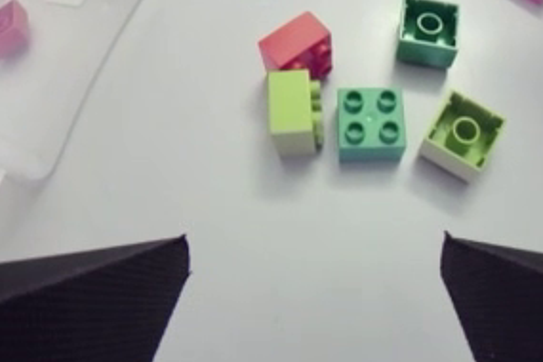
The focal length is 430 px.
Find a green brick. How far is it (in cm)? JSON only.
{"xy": [372, 132], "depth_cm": 20.0}
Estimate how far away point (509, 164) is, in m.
0.21
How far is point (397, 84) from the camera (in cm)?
23.0
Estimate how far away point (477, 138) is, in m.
0.19
